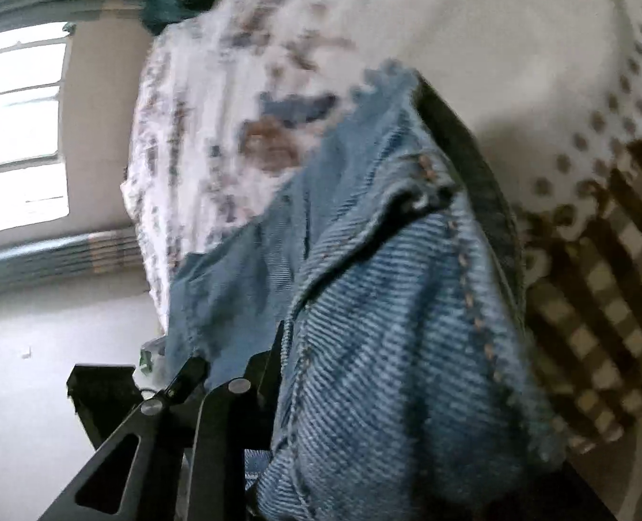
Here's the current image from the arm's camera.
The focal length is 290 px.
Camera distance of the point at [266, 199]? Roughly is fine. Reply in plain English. 29 cm, roughly.
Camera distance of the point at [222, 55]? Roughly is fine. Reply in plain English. 33 cm, roughly.
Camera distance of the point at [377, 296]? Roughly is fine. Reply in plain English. 6 cm, roughly.
